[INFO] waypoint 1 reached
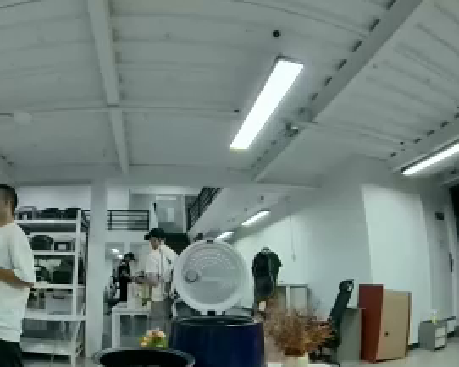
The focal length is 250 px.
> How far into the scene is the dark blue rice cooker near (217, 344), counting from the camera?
1.8 ft
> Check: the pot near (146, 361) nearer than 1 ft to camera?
Nope
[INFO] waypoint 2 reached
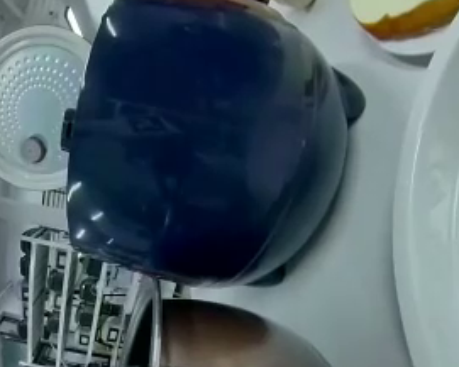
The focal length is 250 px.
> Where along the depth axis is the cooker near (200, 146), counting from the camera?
0.5 ft
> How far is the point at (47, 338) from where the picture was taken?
8.4 ft
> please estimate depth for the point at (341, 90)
0.7 ft
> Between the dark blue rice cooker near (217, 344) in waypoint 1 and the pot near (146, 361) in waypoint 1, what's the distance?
0.6 ft
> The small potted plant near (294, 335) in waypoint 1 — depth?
2.4 ft
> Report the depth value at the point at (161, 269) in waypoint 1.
8.0 ft
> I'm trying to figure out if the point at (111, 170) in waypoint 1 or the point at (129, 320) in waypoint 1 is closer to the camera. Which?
The point at (129, 320) in waypoint 1
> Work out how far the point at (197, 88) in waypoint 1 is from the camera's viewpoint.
8.4 ft
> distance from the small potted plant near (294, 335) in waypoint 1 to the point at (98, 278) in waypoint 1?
10.4 ft
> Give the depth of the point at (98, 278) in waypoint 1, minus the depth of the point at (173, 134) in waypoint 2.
9.5 ft
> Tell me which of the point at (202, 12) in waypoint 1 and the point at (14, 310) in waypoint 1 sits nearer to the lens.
The point at (14, 310) in waypoint 1
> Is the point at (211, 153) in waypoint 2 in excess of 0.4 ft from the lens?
Yep
